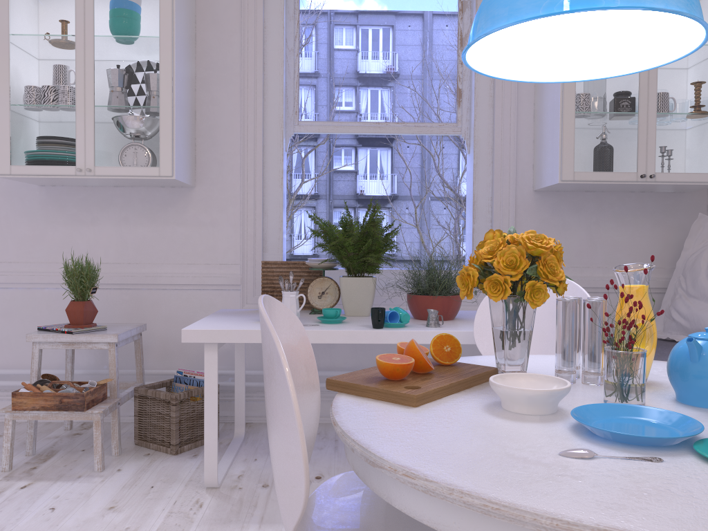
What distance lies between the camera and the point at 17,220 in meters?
3.23

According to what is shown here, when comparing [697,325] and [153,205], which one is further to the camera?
[153,205]

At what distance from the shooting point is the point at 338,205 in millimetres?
6592

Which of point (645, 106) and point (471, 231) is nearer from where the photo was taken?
point (645, 106)

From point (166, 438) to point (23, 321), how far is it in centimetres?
114

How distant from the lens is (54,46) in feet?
9.24

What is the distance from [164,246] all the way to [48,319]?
0.73 m

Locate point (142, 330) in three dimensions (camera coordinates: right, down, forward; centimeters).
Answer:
(-104, 32, 301)

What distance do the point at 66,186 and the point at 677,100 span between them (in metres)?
3.07

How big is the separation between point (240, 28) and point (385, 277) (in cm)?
152

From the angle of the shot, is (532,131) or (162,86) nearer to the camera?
(162,86)

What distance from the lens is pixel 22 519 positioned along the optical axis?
2.06 meters

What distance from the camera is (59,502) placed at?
7.21ft

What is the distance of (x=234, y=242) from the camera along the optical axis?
325 centimetres

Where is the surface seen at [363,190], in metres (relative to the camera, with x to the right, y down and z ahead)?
(0.10, -0.81, 6.59)

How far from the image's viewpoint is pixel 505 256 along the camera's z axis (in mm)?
1325

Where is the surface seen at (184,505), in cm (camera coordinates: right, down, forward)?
(-60, 86, 218)

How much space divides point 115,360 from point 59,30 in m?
1.53

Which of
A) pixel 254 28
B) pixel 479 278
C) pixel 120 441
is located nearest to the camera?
pixel 479 278

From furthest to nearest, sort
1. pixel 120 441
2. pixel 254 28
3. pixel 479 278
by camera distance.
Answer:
pixel 254 28, pixel 120 441, pixel 479 278

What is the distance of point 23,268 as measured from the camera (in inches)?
127

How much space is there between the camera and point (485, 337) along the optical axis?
6.86 feet

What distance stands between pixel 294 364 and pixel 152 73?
213 centimetres
